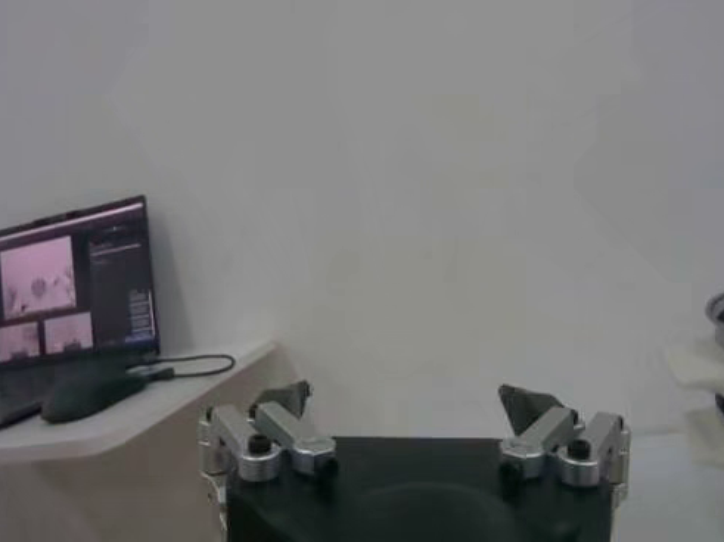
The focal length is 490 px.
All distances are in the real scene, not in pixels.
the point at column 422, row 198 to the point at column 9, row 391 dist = 0.636 m
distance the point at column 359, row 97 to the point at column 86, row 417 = 0.531 m
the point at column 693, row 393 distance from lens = 0.608 m
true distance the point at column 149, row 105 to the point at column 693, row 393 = 0.918 m
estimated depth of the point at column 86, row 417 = 0.515 m
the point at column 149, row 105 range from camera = 0.812 m
